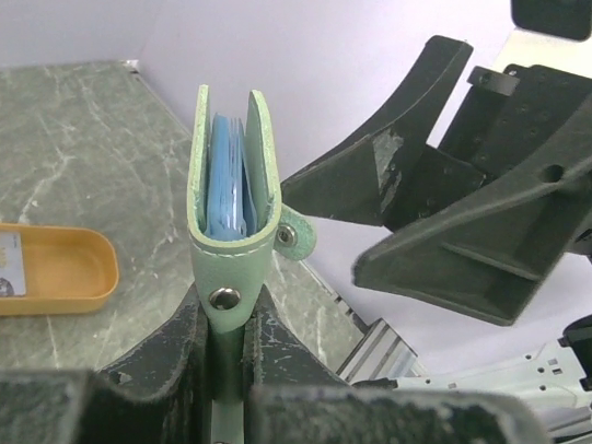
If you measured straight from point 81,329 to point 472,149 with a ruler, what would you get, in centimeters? 48.6 centimeters
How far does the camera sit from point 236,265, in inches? 3.8 inches
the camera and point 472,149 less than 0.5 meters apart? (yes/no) Yes
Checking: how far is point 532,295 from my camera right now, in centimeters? 19.8 centimeters
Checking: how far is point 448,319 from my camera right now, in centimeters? 81.9 centimeters
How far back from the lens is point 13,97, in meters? 0.700 meters
